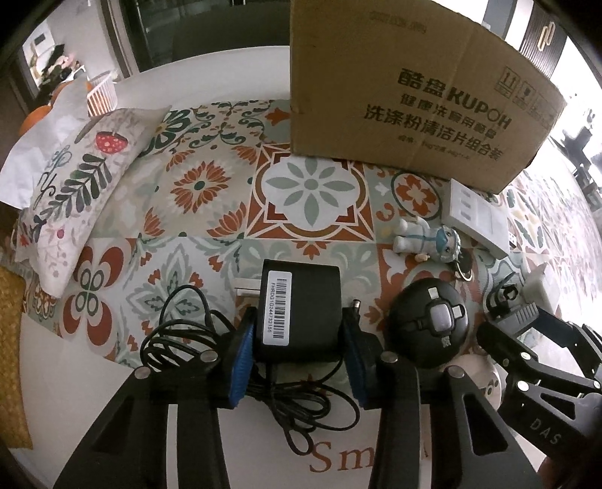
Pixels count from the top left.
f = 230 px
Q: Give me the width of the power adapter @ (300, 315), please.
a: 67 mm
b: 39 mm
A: b
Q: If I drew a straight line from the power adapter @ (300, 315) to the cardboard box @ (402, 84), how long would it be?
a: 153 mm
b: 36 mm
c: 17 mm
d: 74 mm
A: a
